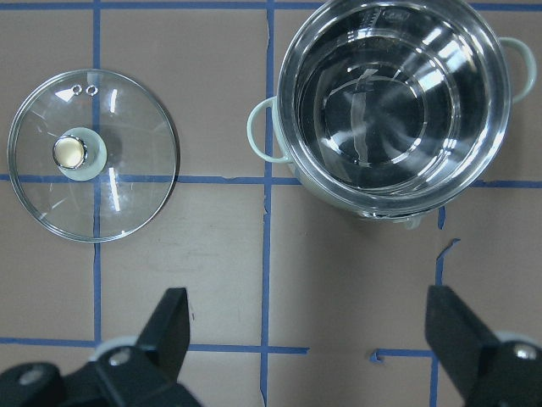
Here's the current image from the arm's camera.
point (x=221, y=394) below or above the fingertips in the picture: below
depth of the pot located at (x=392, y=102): 49.3 cm
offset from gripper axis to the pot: 12.3 cm right / 9.1 cm up
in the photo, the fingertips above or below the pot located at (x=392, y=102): below
